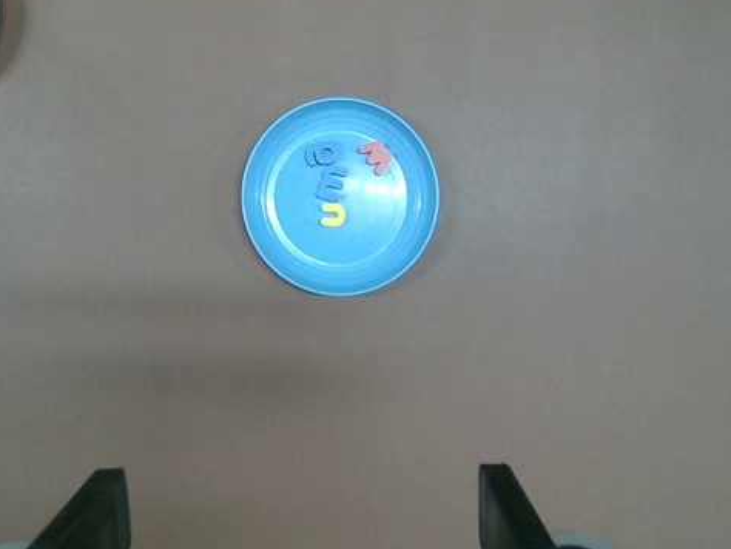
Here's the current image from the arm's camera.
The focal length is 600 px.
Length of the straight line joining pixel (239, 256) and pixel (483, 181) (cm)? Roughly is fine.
26 cm.
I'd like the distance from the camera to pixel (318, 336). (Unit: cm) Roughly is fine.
63 cm.
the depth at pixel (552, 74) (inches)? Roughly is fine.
24 in.
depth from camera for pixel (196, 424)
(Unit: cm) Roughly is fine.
63 cm.
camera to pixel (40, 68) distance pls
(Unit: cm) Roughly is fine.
61 cm.
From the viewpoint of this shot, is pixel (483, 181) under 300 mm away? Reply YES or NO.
NO.
